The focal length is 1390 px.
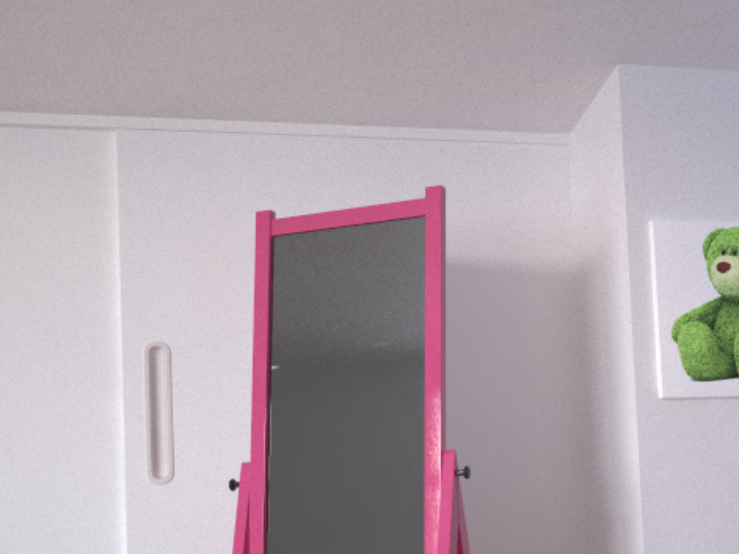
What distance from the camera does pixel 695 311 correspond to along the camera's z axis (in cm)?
338

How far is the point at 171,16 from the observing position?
315cm

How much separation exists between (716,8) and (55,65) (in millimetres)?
1532

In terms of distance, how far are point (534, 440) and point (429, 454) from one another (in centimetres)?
72

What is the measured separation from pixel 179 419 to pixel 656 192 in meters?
1.31

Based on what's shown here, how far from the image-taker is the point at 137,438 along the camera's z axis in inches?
135

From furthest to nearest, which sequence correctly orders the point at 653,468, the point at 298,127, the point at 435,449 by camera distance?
the point at 298,127, the point at 653,468, the point at 435,449

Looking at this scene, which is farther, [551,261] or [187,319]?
[551,261]

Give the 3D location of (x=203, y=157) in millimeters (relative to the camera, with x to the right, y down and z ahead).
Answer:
(-413, -295, 3579)

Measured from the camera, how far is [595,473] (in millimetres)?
3584

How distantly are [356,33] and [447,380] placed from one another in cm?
93

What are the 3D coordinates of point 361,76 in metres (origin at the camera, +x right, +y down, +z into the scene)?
(-0.02, -0.48, 3.44)

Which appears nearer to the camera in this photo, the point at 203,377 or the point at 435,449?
the point at 435,449

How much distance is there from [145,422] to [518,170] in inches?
46.8

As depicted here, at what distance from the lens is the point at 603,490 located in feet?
11.6

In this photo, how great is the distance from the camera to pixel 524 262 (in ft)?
12.2

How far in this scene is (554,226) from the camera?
3.75 metres

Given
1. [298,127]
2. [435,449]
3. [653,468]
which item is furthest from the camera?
[298,127]

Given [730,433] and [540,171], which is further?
[540,171]

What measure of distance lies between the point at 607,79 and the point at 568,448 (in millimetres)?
967

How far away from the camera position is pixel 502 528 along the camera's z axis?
3.58 metres

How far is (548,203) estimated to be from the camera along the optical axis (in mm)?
3761

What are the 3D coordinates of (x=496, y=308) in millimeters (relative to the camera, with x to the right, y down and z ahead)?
(337, 83, 3681)
